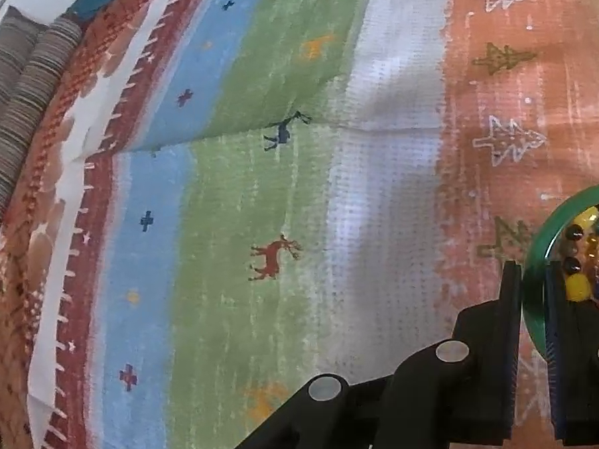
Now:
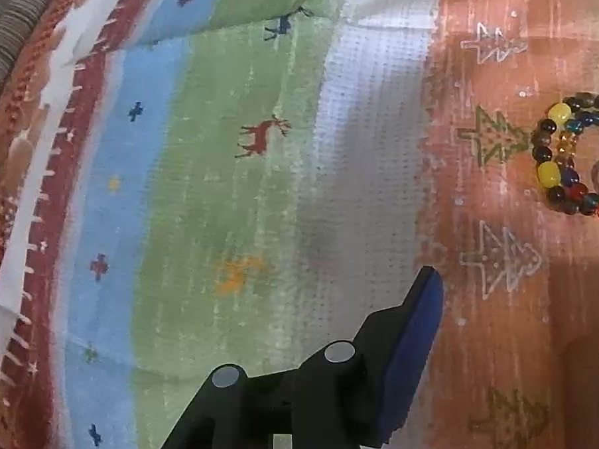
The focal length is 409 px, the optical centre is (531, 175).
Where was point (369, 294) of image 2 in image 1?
hidden
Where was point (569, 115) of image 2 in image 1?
[597, 216]
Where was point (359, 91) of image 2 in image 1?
[368, 208]
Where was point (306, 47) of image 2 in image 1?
[308, 159]
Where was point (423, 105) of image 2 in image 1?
[437, 221]
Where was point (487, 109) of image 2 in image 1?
[508, 220]
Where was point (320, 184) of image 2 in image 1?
[337, 313]
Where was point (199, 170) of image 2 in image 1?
[215, 291]
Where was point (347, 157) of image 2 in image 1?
[362, 283]
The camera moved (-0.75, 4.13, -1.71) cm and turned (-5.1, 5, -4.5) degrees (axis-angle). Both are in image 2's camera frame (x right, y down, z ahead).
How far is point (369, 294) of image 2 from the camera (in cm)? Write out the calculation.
In image 1: hidden, so can't triangulate
Depth ≈ 18.1 cm
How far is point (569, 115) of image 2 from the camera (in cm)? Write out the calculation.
In image 1: (597, 216)
Lens distortion: small
With the camera's turn undone = (597, 216) rotated by (5.1, -5, 4.5) degrees = (559, 183)
Parallax in y = 183 − 115 = 68 px
Pixels from centre = 183 − 175 = 8 px
Depth = (focal length × move down − pixels from centre × move ahead) ÷ parallax = (409 × 4.13 − 8 × (-1.71)) ÷ 68 = (1689.17 − (-13.68)) ÷ 68 = 1702.85 ÷ 68 = 25.0 cm
